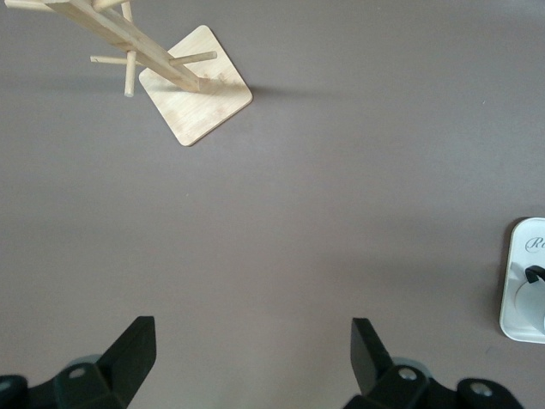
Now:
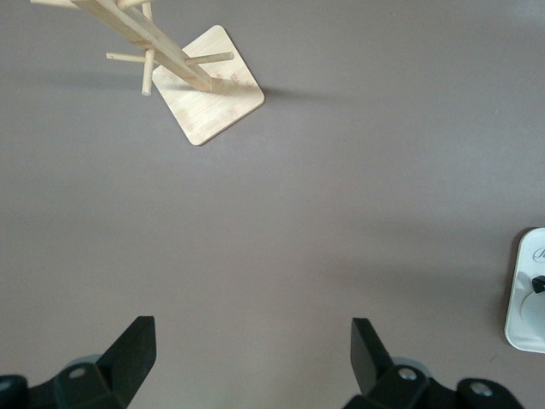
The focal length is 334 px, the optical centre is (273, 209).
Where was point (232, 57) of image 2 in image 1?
[215, 56]
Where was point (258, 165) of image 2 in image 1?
[248, 164]
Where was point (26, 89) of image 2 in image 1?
[14, 95]
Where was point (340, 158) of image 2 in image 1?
[329, 154]
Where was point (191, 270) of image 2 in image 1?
[185, 270]
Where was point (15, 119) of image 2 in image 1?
[4, 125]
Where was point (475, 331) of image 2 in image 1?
[471, 323]
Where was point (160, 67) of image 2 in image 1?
[148, 69]
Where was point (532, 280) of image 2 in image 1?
[525, 270]
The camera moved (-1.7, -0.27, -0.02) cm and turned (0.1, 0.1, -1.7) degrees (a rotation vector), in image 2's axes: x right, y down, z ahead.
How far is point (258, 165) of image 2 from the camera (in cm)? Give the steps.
Match in image 1: (248, 164)
Lens distortion: small
Corrected for the turn = (248, 164) rotated by (-0.1, -0.1, 1.7) degrees = (249, 164)
Disparity in x = 249 − 258 = -9 px, too small to triangulate
Depth ≈ 61.6 cm
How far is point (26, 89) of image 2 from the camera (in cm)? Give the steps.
Match in image 1: (14, 95)
Lens distortion: small
Corrected for the turn = (14, 95) rotated by (-0.1, -0.1, 1.7) degrees = (17, 88)
Disparity in x = 17 − 26 = -9 px, too small to triangulate
Depth ≈ 65.5 cm
